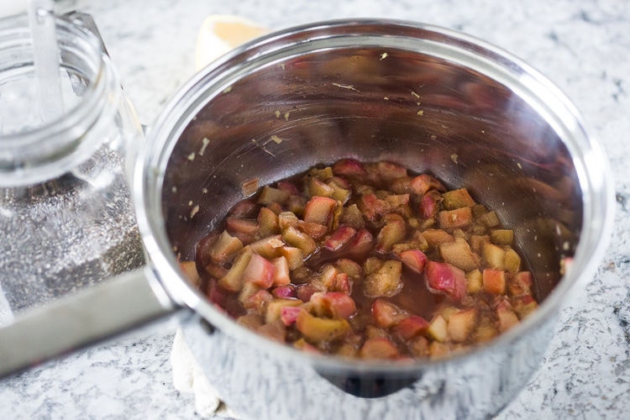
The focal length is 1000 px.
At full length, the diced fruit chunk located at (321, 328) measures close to 2.2 centimetres.
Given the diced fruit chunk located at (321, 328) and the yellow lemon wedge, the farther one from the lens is the yellow lemon wedge.
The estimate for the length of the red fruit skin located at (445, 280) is 2.1 centimetres.
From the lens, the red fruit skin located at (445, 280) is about 44.7 centimetres away.
